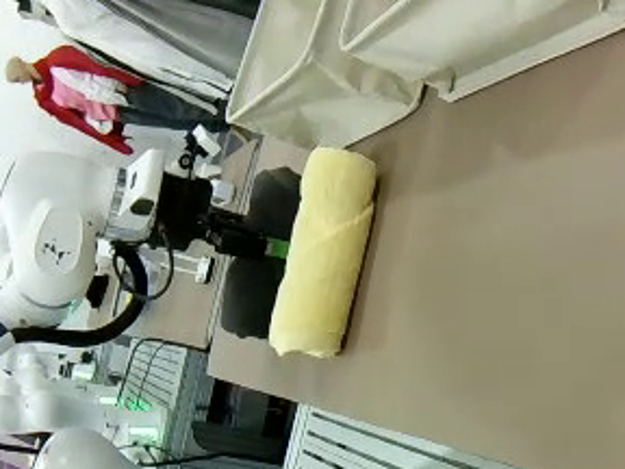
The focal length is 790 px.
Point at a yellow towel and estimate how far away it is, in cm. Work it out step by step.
Position in the image: (313, 305)
Edge pixels: (303, 353), (347, 150)
Size in pixels = sqrt((347 - 303)**2 + (353 - 150)**2) = 208 px
Physical size ~ 21.5 cm
Distance = focal length * physical size / size in pixels = 790 * 21.5 / 208 = 81.7 cm
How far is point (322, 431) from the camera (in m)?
1.141
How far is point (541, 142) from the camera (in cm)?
59.1
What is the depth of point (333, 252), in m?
0.786
